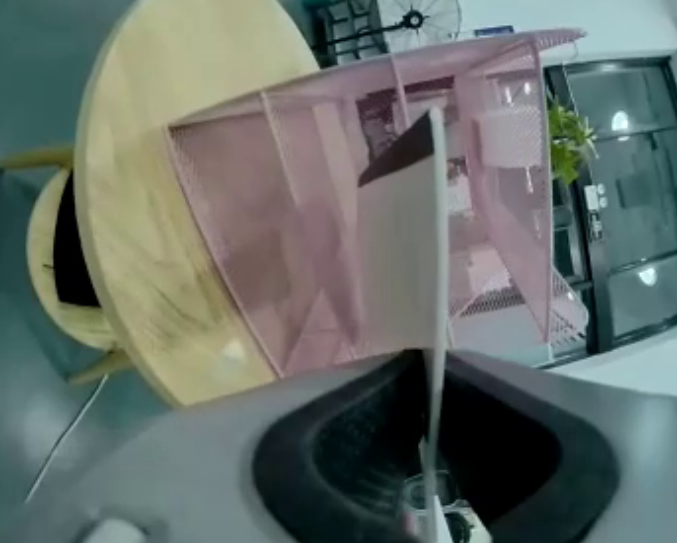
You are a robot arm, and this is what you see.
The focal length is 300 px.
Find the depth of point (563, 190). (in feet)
Point (563, 190) sits about 8.2 feet away.
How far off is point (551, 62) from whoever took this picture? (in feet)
Depth: 7.0 feet.
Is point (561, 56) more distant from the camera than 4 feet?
Yes.
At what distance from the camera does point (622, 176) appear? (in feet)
The depth is 7.5 feet.
